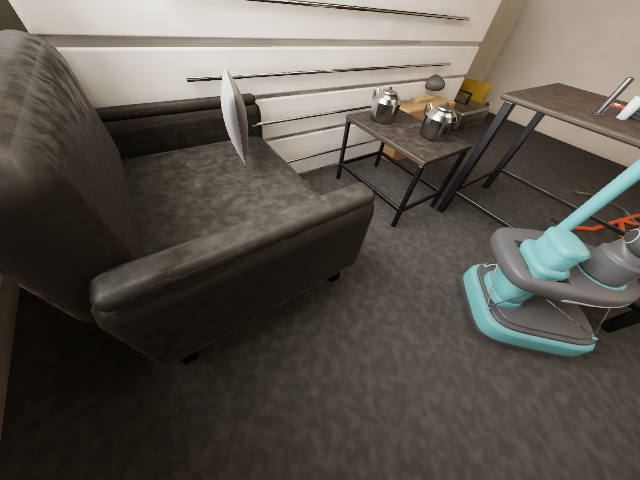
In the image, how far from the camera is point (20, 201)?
1.129 feet

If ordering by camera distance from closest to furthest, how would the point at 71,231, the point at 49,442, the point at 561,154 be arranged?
the point at 71,231, the point at 49,442, the point at 561,154

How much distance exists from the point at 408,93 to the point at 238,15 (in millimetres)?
1517

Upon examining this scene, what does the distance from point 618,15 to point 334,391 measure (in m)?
4.62

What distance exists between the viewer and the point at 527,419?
95.1cm

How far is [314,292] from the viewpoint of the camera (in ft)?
4.07

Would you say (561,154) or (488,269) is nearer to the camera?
(488,269)

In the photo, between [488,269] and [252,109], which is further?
[252,109]

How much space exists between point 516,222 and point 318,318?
5.899ft

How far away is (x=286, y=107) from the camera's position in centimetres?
146.7

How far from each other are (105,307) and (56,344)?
89.2 centimetres

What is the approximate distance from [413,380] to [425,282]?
0.55 m

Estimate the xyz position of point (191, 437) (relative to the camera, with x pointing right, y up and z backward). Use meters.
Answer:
(-0.457, -0.702, -0.814)

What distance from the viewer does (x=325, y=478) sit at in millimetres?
780

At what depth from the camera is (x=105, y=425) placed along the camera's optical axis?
0.81m

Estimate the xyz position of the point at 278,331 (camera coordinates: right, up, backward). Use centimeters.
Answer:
(-19.7, -43.4, -108.6)

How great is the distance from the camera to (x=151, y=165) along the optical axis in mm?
1102

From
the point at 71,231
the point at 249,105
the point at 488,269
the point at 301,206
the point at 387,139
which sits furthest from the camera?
the point at 387,139

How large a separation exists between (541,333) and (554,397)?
0.28 metres

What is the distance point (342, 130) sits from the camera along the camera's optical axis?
185.9cm

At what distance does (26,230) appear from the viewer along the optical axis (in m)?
0.36

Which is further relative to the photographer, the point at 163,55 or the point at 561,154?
the point at 561,154

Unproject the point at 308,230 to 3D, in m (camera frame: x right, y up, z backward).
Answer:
(-0.035, 0.029, -0.692)
